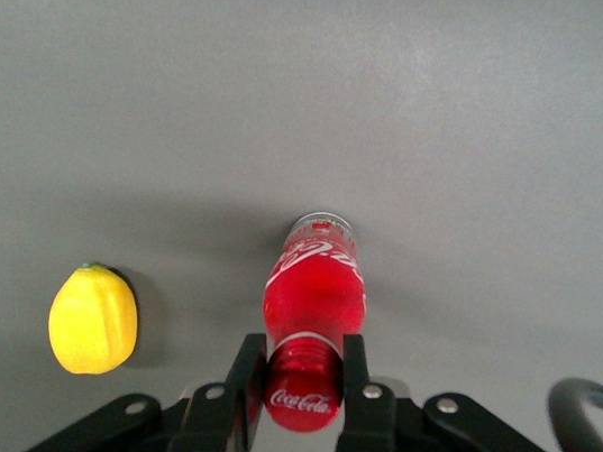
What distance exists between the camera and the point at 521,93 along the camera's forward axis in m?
0.28

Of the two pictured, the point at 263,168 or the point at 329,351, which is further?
the point at 263,168

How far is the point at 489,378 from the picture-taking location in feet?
1.08

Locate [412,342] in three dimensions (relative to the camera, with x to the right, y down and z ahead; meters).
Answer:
(0.084, 0.088, 0.325)

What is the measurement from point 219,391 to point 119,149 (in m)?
0.24

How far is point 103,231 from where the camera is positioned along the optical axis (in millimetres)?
317

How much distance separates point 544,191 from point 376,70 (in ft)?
0.48

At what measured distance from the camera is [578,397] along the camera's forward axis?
12.95 inches

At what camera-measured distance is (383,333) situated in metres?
0.32

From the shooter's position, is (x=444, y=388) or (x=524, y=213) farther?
(x=444, y=388)

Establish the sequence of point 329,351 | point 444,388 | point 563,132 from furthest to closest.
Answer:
point 444,388 → point 563,132 → point 329,351

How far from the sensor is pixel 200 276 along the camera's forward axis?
1.053 ft

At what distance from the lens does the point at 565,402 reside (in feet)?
1.08

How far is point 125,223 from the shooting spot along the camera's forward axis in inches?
12.38

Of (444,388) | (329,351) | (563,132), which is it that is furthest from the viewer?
(444,388)

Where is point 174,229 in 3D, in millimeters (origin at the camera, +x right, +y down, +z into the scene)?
(-90, 2, 314)

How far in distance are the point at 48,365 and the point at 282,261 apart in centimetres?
24.6

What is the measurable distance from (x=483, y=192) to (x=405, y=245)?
6.6 cm

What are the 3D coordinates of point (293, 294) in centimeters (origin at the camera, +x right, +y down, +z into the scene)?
(-0.3, 2.8, 18.2)

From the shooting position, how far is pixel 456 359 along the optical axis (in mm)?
327

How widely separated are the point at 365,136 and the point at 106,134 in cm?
17.8

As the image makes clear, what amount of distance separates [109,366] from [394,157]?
0.24 m

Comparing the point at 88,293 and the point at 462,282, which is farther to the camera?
the point at 462,282
